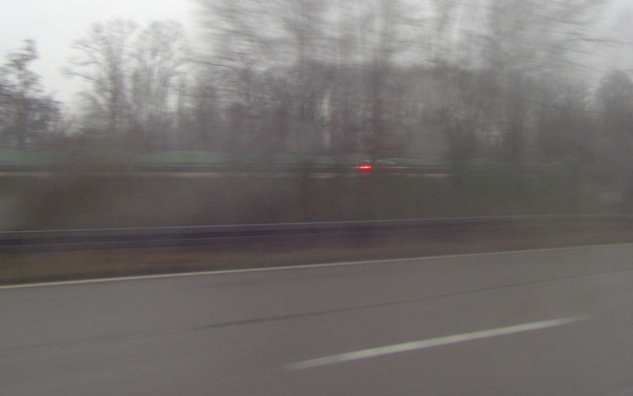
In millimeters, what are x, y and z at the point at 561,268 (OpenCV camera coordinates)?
(3781, 1040, 9107)

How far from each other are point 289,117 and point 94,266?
1545 centimetres

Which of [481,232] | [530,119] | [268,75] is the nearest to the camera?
[481,232]

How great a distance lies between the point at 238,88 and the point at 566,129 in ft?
46.1

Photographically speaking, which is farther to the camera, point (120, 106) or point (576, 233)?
point (120, 106)

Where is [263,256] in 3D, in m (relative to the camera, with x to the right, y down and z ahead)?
(-0.88, 0.92, 9.08)

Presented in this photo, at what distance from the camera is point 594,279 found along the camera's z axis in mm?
8211

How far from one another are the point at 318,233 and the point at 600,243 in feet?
21.1

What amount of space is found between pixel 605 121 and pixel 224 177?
64.4 ft

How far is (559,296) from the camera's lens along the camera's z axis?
7105mm

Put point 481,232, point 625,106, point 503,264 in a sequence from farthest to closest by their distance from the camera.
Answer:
1. point 625,106
2. point 481,232
3. point 503,264

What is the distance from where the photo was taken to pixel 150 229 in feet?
28.2

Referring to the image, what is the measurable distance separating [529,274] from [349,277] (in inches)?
107

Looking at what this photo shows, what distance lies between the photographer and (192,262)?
8.37 m

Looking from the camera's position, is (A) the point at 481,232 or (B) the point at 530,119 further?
(B) the point at 530,119

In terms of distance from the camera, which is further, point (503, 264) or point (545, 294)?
point (503, 264)

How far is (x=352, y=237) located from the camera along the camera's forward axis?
11.0 meters

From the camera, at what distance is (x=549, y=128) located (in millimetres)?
30316

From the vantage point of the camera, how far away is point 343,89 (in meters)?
23.0

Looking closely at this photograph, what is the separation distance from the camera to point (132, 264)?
7.85 metres

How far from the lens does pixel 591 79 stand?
955 inches

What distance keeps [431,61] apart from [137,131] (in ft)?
47.7

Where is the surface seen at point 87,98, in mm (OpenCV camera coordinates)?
(-8151, -3388, 18787)
